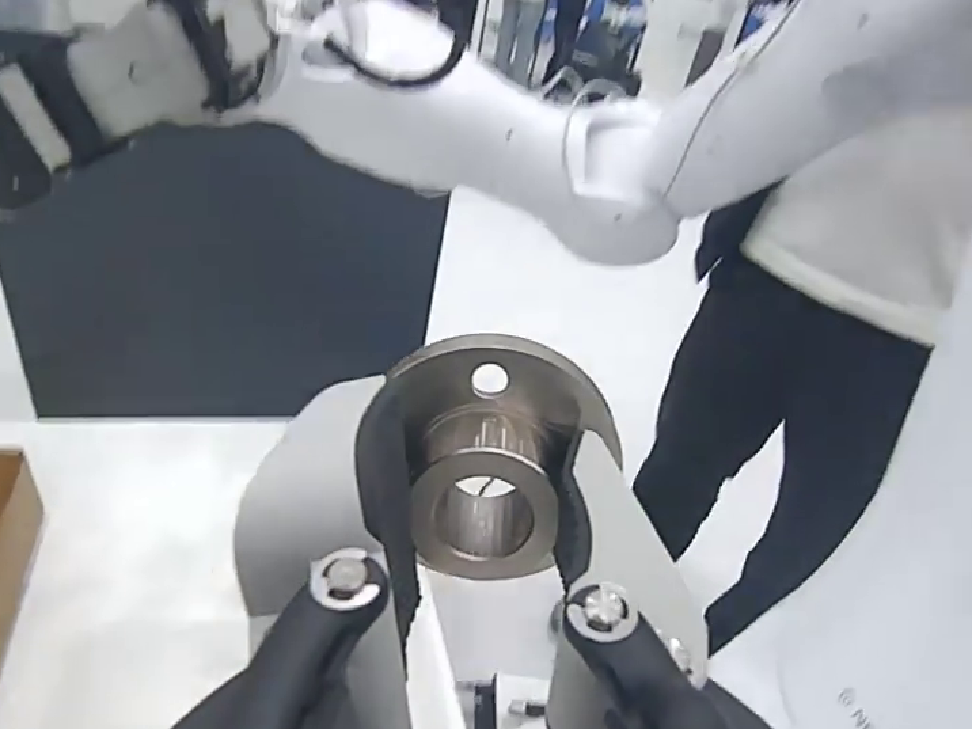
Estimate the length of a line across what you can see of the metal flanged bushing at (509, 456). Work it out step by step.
Actual size ≈ 5.0 cm
Edge pixels: (490, 336), (529, 573)
Size in the image = √((529 - 490)² + (573 - 336)²) = 240 px
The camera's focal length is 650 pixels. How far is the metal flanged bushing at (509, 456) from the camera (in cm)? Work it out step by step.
Depth = focal length · actual size / size in the image = 650 · 5.0 / 240 = 13.5 cm
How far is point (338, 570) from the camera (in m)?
0.094
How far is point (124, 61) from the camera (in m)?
0.267
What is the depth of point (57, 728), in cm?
38.9
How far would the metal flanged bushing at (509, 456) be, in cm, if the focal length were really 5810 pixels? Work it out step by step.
Depth = focal length · actual size / size in the image = 5810 · 5.0 / 240 = 121.0 cm
